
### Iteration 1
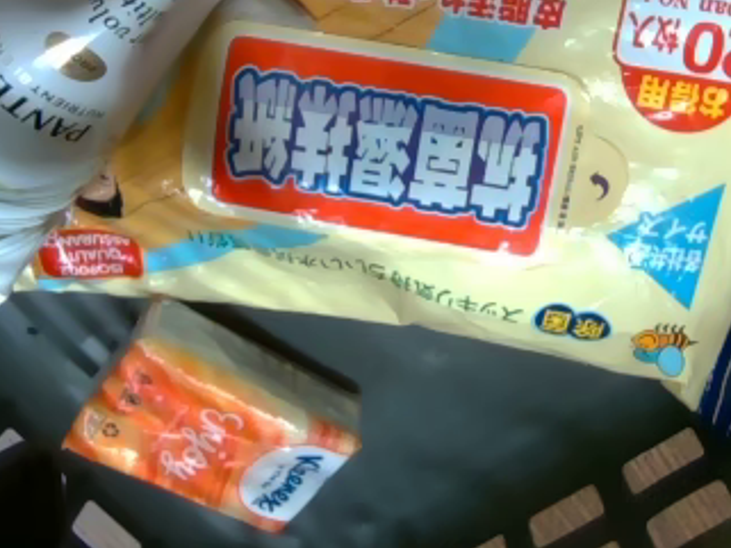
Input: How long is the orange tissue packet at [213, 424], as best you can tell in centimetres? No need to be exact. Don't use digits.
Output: Seven centimetres.
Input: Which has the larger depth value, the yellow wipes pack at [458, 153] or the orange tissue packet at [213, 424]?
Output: The orange tissue packet.

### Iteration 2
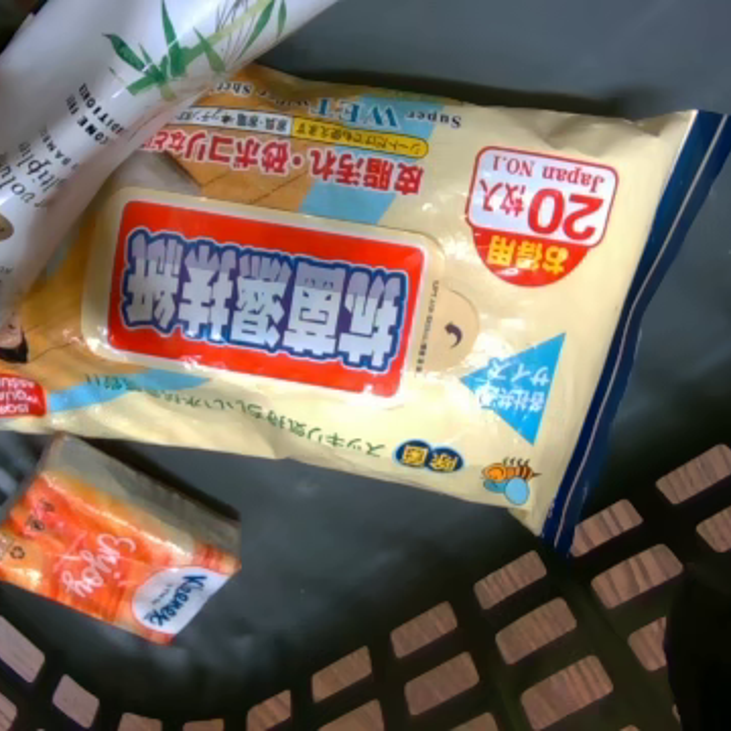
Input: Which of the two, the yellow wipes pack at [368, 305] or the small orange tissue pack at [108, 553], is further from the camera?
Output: The small orange tissue pack.
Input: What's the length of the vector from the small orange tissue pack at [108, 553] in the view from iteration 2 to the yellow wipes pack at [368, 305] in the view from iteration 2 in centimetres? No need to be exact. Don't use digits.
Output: Twelve centimetres.
